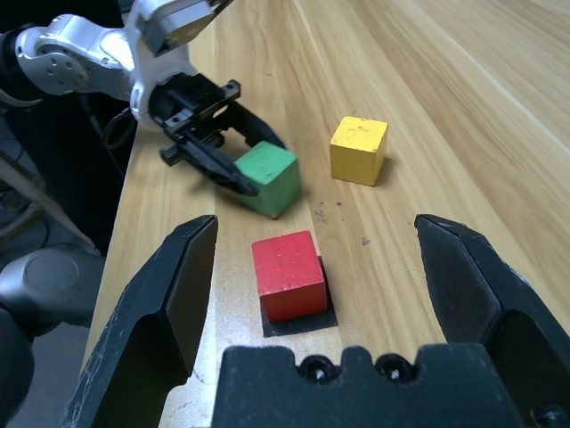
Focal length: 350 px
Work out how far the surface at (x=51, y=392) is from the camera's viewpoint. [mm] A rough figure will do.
940 millimetres.
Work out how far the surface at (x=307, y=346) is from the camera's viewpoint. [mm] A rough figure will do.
217 millimetres.
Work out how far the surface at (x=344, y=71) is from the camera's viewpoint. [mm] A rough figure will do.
426 millimetres.
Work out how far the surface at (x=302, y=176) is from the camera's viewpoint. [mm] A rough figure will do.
318 millimetres.
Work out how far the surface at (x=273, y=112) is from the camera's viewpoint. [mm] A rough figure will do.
388 millimetres.
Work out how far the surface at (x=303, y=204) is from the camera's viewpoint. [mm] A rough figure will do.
295 millimetres.
